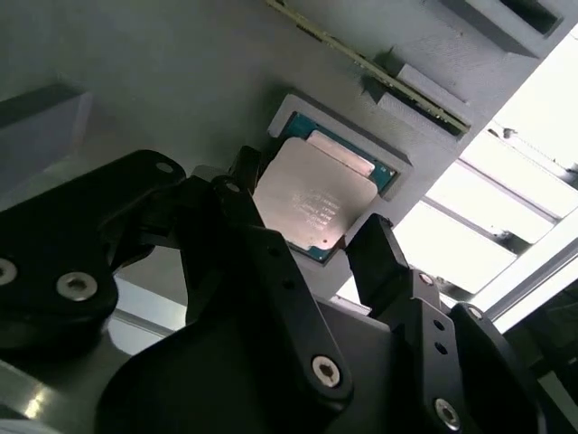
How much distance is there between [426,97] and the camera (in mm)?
115

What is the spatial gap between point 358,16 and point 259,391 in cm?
12.1

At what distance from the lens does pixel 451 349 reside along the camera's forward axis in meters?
0.085

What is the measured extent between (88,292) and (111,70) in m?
0.110

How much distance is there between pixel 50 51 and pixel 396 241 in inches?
5.92

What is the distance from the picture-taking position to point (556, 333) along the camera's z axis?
1.342m

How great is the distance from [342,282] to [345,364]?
124 millimetres

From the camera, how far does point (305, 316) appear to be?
2.81 inches

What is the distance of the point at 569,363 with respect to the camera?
3.534 feet

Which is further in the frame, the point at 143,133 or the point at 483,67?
the point at 143,133

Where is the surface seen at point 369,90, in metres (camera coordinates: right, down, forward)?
(0.030, -0.046, 0.132)

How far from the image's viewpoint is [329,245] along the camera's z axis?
0.157m

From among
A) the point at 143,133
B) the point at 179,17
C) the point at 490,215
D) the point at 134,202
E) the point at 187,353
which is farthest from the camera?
the point at 490,215

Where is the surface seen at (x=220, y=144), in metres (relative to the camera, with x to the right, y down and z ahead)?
(-0.028, -0.030, 0.151)

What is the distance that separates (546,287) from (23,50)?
0.874ft

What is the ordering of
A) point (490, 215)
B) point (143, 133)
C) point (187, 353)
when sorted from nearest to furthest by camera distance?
1. point (187, 353)
2. point (143, 133)
3. point (490, 215)

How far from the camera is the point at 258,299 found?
0.075 m

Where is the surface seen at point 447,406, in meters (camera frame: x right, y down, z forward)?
(0.030, 0.036, 0.067)

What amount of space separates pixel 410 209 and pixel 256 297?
109 mm

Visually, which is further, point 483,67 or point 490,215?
point 490,215

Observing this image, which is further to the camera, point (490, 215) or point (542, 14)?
point (490, 215)

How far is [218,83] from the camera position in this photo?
13.8cm

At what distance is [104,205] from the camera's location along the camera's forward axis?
0.079m
